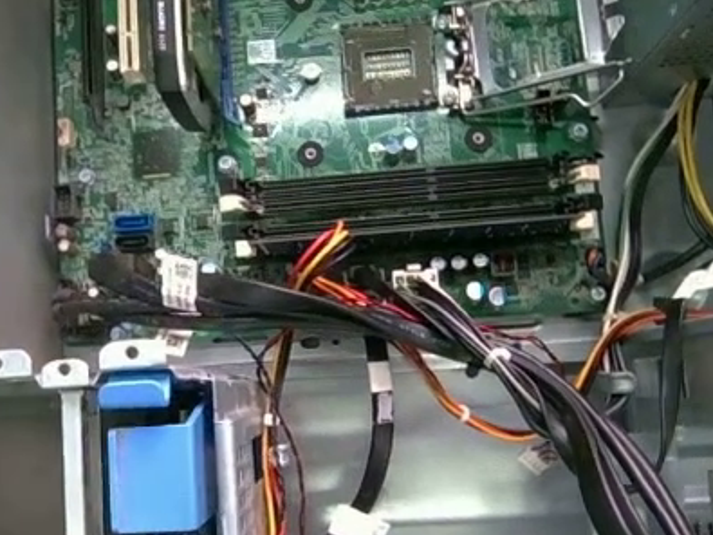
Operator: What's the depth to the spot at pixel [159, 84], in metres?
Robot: It's about 0.264 metres away.
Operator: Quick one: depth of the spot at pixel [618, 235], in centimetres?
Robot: The depth is 32.7 centimetres.
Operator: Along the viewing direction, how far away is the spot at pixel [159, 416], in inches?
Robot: Roughly 7.1 inches from the viewpoint.
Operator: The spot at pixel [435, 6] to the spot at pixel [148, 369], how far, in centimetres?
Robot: Straight line: 23.3 centimetres.
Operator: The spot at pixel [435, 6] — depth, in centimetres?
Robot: Close to 33.8 centimetres.
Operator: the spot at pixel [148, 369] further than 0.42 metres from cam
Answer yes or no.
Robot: No.
